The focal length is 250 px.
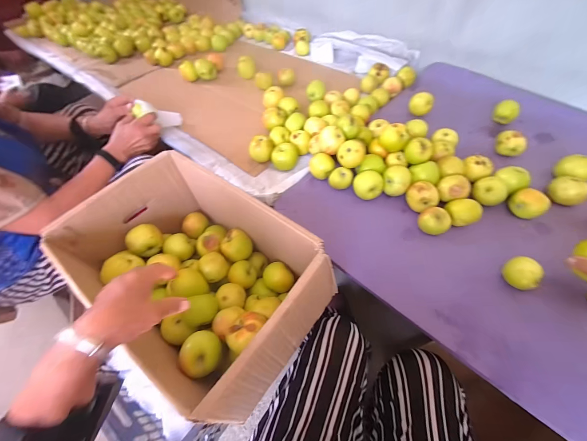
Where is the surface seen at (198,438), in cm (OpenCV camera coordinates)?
(-20.9, 47.8, 55.4)

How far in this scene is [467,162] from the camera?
57.3 centimetres

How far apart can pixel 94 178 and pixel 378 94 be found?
79.9 centimetres

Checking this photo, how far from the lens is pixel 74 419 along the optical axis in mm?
222

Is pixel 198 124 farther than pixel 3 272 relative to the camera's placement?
Yes

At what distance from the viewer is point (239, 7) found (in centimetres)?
119.4

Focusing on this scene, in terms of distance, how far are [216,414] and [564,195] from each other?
0.746m

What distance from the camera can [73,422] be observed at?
0.221 metres

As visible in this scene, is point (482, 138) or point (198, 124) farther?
point (198, 124)

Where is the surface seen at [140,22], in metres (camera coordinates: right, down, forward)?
(-0.721, -0.932, 1.189)

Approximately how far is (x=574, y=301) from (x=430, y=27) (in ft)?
2.620

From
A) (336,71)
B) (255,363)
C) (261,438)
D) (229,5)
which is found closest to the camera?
(255,363)

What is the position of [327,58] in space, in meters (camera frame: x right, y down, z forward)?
(0.126, -0.611, 0.951)

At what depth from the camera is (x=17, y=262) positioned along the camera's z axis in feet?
1.815

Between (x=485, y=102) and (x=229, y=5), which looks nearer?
(x=485, y=102)

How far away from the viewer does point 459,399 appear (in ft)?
1.297

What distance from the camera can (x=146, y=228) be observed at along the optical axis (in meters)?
0.528

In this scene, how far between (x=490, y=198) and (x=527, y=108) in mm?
369

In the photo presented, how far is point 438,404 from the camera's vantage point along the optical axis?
0.382 m

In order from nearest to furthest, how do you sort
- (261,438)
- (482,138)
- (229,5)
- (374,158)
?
(261,438), (374,158), (482,138), (229,5)

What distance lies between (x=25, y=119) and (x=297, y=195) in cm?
73.8

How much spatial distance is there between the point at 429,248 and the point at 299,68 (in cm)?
88.4

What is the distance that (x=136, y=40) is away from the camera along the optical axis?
1.049 metres
